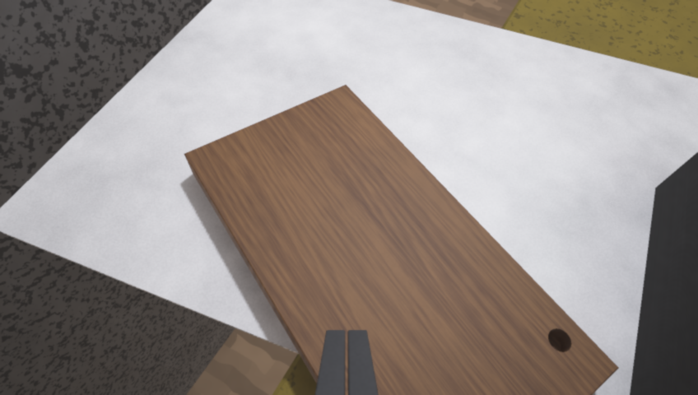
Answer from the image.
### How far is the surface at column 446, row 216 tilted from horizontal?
0°

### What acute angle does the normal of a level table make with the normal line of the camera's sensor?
34°

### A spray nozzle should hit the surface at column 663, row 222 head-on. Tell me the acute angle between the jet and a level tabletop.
0°

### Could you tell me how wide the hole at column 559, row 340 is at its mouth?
0.3 inches

